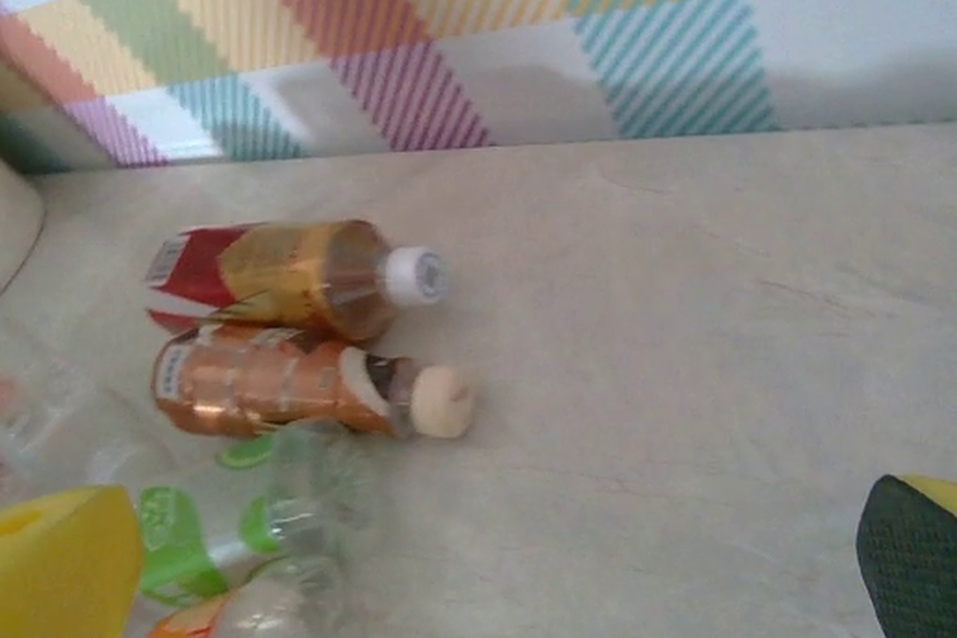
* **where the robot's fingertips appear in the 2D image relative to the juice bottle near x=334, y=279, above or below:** Below
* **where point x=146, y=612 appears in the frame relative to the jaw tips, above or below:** Below
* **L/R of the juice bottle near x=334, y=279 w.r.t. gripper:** Left
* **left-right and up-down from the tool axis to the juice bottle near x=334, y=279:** Left 81 millimeters / down 106 millimeters
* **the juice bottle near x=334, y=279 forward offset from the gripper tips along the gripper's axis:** 257 millimeters
